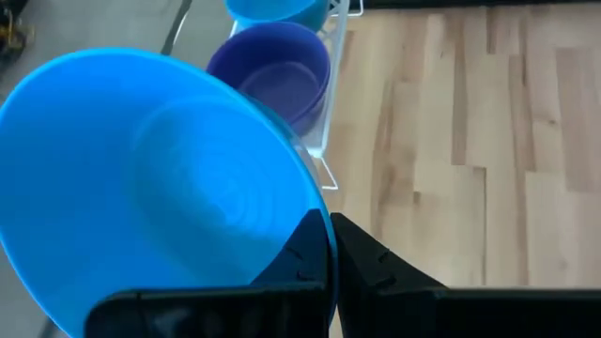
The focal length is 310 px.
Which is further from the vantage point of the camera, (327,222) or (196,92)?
(196,92)

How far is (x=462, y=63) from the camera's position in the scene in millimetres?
453

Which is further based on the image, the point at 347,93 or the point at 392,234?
the point at 347,93

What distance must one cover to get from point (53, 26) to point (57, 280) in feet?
9.720

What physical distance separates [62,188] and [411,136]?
402 millimetres

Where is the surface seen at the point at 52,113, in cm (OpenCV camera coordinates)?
(-9.0, -2.1, 10.8)

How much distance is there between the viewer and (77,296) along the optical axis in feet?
0.401

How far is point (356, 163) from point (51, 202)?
0.360m

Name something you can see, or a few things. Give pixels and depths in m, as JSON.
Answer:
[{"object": "blue bowl", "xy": [155, 179], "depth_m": 0.143}]

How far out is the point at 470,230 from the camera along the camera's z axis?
0.370 m

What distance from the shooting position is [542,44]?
1.429 ft

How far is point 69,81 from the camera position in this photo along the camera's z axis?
0.103 metres

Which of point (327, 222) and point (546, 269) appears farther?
point (546, 269)

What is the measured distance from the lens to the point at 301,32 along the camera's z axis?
0.932ft

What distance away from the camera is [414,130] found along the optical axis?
43.2 cm

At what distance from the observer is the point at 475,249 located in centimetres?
36.2

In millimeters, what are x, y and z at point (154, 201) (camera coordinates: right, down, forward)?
(-72, 14, 146)

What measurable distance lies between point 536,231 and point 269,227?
14.34 inches
